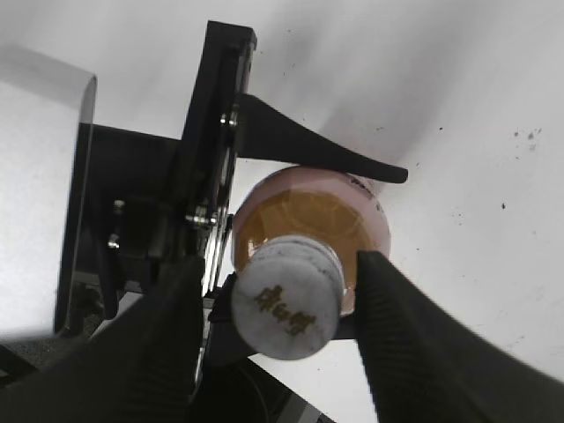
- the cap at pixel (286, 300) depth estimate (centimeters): 10.6
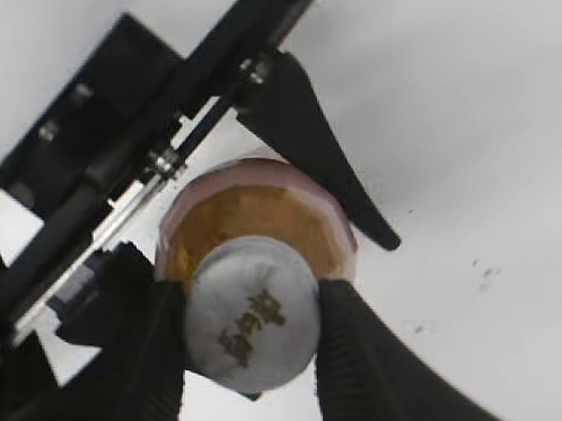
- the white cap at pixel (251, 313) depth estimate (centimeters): 10.5
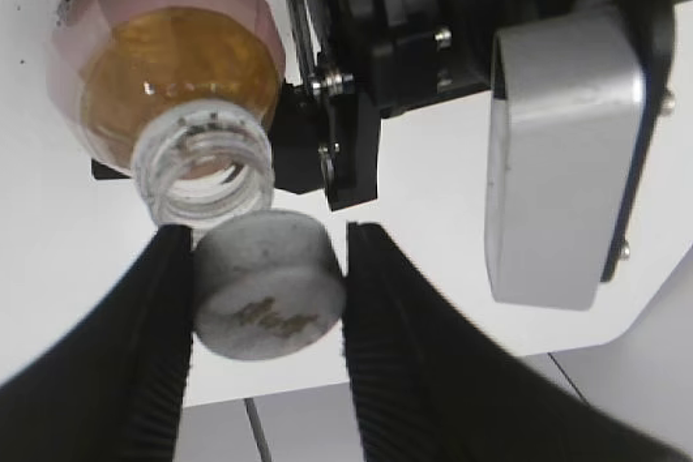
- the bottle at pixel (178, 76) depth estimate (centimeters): 13.6
